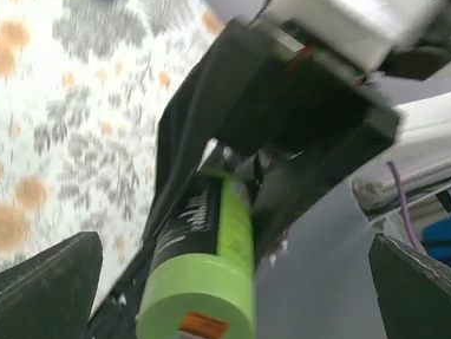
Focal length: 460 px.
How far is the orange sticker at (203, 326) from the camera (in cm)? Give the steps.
Actual span ≈ 1.8 cm
Edges: (183, 320), (224, 333)
Span in pixels = √((224 - 183)² + (333 - 320)²) = 43 px
Depth = focal length · actual span / span in pixels = 460 · 1.8 / 43 = 19.3 cm
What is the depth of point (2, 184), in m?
0.404
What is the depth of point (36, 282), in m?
0.102
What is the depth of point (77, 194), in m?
0.452
